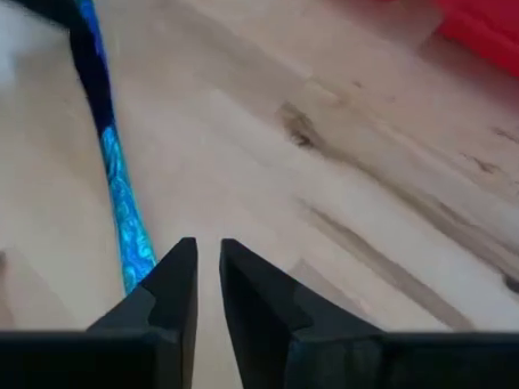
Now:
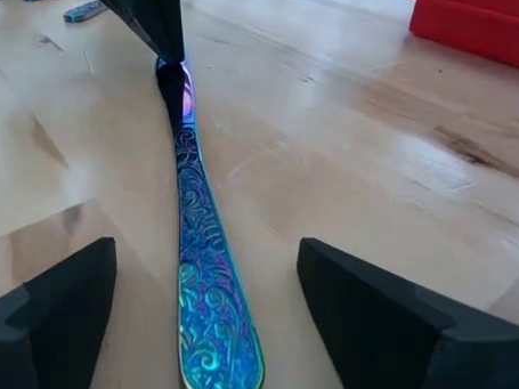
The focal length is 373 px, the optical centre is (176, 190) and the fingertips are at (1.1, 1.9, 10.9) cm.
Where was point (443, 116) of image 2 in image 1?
[292, 87]
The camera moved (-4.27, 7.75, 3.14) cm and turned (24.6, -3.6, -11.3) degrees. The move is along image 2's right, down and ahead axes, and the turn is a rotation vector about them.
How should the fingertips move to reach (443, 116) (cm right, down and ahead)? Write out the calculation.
Same point in image 1: (292, 87)
Lens distortion: small
Without the rotation = (292, 87) rotated by (-24.6, 3.6, 11.3) degrees = (319, 276)
Shift in y = 276 − 116 = 160 px
Pixels from centre = 276 − 190 = 86 px
Depth = (focal length × move down − pixels from centre × move ahead) / shift = (373 × 7.75 − 86 × 3.14) / 160 = (2890.75 − 270.04) / 160 = 2620.71 / 160 = 16.4 cm
Right of the camera ≈ 11.9 cm
Down from the camera ≈ -3.3 cm
From the fingertips = (right, down, depth) − fingertips = (11.9, -3.3, 16.4) − (1.1, 1.9, 10.9) = (10.8, -5.2, 5.5) cm
Between the fingers? no
